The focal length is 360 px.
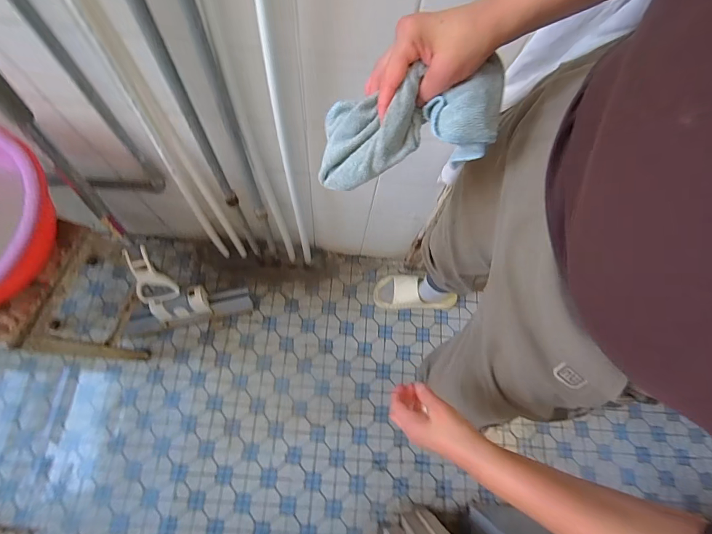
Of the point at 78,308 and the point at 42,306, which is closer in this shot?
the point at 42,306

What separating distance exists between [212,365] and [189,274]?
31.0 centimetres

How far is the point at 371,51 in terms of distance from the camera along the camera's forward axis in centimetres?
50.6

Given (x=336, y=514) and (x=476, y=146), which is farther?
(x=336, y=514)

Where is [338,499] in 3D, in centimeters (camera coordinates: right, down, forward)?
(-4.9, 66.7, 103.0)

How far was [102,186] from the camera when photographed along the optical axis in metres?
0.852

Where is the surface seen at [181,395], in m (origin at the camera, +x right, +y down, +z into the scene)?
(-0.519, 0.385, 1.071)

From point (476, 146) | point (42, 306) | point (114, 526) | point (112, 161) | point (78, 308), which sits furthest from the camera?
point (78, 308)

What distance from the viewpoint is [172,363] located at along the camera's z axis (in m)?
1.102

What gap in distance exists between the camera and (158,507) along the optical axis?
3.287ft

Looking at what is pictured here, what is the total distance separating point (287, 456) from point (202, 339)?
0.439 meters

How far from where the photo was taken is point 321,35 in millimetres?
491

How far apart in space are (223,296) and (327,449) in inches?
21.65

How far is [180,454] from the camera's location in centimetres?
104.0

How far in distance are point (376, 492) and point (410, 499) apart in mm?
98

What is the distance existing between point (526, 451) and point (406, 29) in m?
1.217

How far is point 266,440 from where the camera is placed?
106.7 cm

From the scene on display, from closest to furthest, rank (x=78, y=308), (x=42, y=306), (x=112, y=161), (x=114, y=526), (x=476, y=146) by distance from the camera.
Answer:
(x=476, y=146)
(x=42, y=306)
(x=112, y=161)
(x=114, y=526)
(x=78, y=308)

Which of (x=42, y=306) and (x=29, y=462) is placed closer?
(x=42, y=306)

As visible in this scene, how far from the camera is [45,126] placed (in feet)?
2.249

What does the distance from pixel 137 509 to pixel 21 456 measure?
15.01 inches

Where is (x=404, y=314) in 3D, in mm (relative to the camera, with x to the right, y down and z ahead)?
(163, 157, 1194)

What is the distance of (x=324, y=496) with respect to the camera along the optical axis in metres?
1.029
